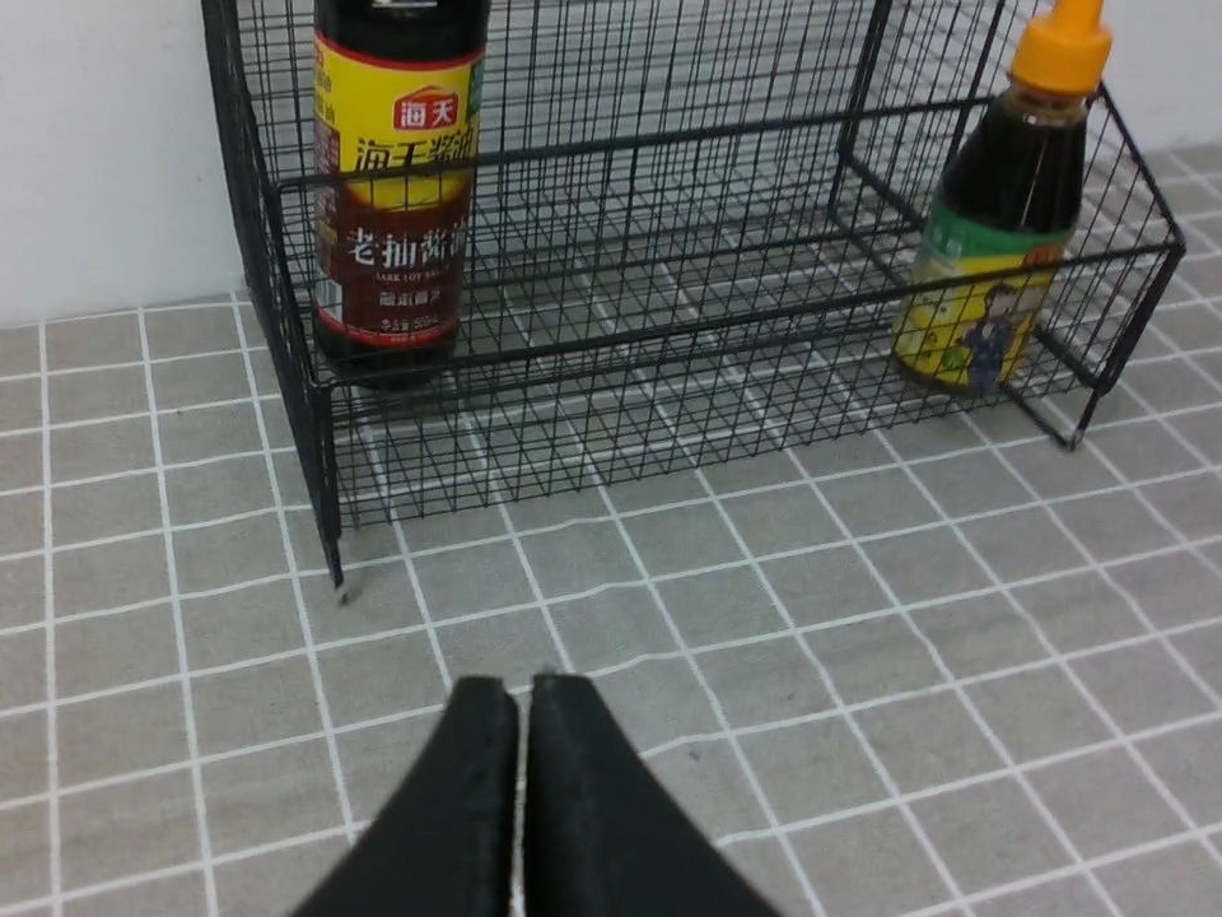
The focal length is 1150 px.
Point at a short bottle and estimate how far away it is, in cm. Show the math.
Pixel: (1006, 208)
Endpoints: (948, 166), (1078, 215)
Span in pixels = sqrt((1078 - 948)**2 + (215 - 166)**2) = 139 px
Physical span ~ 5.4 cm
Depth = focal length * physical span / span in pixels = 1150 * 5.4 / 139 = 44.7 cm
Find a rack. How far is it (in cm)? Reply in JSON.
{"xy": [632, 259], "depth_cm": 65.7}
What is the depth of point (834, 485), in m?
0.526
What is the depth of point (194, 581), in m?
0.472
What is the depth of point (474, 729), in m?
0.101
